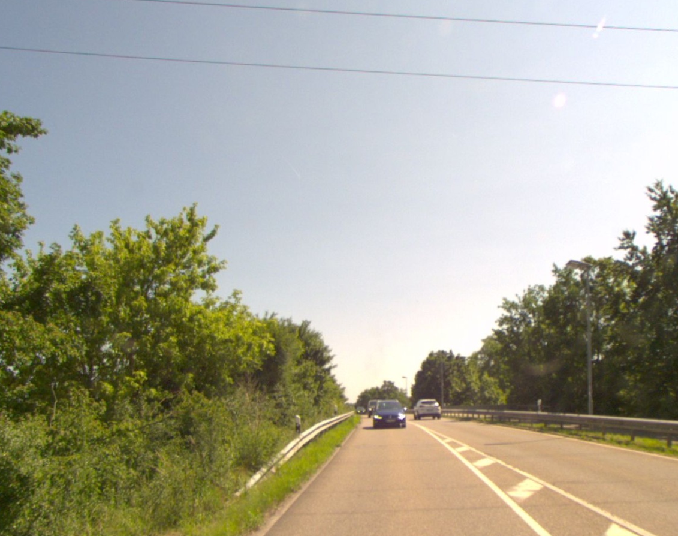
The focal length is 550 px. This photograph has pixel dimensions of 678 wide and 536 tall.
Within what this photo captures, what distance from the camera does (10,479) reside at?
5509 mm

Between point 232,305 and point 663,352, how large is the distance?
706 inches

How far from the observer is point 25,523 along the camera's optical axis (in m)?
5.62

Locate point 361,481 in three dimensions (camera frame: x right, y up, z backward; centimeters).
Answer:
(45, -417, -1015)

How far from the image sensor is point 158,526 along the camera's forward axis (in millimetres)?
6030

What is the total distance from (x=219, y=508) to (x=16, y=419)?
6.71 meters

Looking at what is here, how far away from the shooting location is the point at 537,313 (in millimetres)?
35469

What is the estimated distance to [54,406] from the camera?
13.2 m

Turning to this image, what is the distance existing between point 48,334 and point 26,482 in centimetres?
608

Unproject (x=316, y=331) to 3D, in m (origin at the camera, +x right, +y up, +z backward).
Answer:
(-1.21, -4.04, -34.04)

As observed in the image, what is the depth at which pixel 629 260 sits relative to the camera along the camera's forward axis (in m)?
25.7

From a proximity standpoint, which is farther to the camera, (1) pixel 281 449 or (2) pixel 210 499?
(1) pixel 281 449

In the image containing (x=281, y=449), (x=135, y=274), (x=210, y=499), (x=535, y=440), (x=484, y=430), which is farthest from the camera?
(x=484, y=430)

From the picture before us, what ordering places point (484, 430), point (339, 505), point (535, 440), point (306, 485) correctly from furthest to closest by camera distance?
point (484, 430) → point (535, 440) → point (306, 485) → point (339, 505)

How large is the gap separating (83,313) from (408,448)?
10.0m

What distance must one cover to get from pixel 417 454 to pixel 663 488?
25.5 feet

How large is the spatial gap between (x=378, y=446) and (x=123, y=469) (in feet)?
32.3

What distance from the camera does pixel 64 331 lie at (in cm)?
1171

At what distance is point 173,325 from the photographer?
45.4 ft

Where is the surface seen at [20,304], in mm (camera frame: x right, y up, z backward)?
(-5667, -773, -10682)

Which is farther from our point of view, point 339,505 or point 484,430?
point 484,430

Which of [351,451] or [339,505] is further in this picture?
[351,451]

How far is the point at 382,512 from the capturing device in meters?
7.46
